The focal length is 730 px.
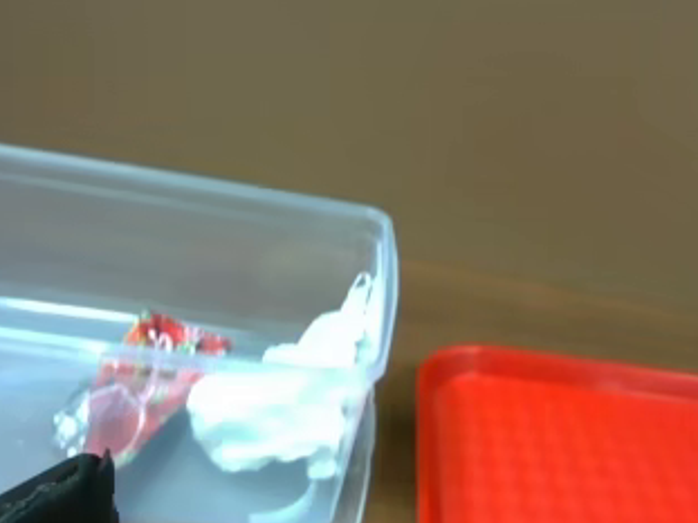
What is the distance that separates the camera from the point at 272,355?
395mm

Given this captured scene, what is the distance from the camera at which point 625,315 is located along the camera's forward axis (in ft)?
1.96

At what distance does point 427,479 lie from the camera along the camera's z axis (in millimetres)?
389

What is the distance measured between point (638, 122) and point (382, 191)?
8.68 inches

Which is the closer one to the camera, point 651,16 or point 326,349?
point 326,349

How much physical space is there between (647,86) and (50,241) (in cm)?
44.0

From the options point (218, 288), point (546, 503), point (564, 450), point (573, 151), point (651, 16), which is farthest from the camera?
point (573, 151)

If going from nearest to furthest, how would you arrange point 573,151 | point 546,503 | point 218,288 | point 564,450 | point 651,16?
1. point 546,503
2. point 564,450
3. point 218,288
4. point 651,16
5. point 573,151

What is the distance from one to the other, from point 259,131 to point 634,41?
30.9 cm

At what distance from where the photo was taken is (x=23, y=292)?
0.48 meters

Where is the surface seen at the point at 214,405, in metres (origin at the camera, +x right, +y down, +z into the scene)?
(-0.064, 0.070, 0.377)

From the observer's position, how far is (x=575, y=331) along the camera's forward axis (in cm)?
56.2

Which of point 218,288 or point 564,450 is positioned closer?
point 564,450

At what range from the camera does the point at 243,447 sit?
0.37 m

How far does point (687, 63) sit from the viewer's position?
0.54m

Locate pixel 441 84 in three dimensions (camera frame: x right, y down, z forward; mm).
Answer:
(74, -142, 574)

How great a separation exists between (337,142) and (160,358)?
34.9cm

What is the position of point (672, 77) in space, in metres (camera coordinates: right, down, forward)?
(0.257, -0.147, 0.544)

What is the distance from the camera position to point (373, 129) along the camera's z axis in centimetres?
59.7

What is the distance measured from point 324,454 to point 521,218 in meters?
0.32

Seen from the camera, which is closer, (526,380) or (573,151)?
(526,380)

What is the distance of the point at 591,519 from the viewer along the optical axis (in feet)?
1.23

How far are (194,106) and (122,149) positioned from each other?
73 millimetres
